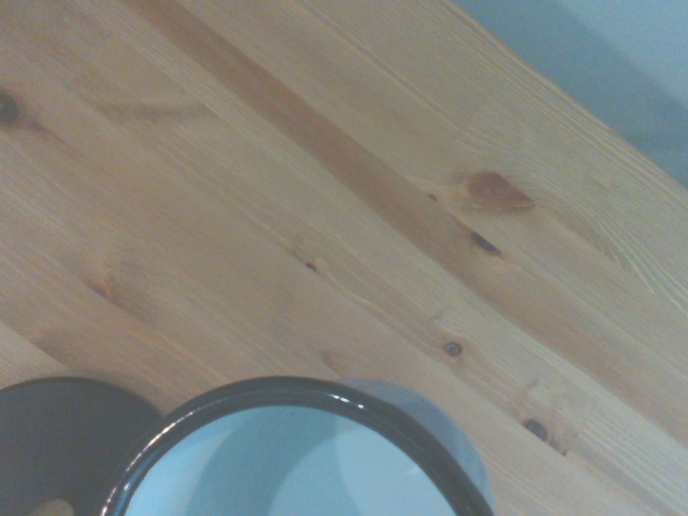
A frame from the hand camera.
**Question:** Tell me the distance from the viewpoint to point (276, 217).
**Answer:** Its depth is about 44.1 centimetres.

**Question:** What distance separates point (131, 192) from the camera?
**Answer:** Somewhere near 42.6 centimetres.

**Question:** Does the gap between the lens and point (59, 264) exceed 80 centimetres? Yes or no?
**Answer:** No.

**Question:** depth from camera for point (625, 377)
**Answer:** Around 47.2 centimetres.

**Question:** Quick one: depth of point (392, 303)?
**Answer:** Looks like 44.8 centimetres.

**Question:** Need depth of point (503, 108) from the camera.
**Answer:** I'd say 48.3 centimetres.

